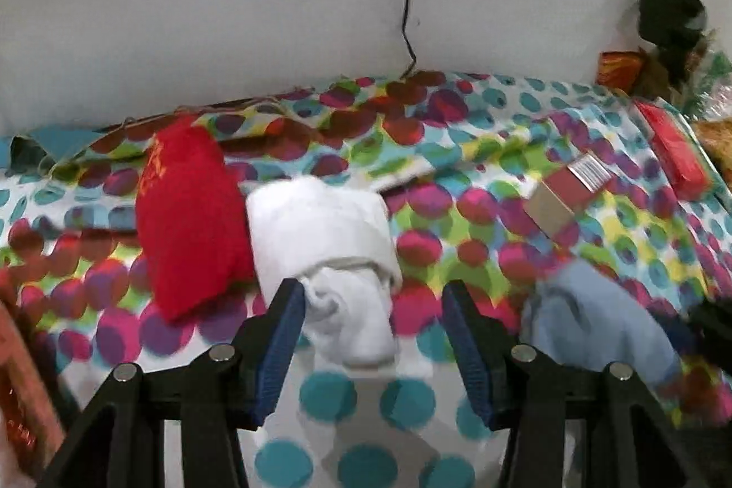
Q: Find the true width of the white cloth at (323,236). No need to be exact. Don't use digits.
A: two inches
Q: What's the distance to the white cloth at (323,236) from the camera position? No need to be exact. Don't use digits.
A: five inches
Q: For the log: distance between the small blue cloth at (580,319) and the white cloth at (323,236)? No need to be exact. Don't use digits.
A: four inches
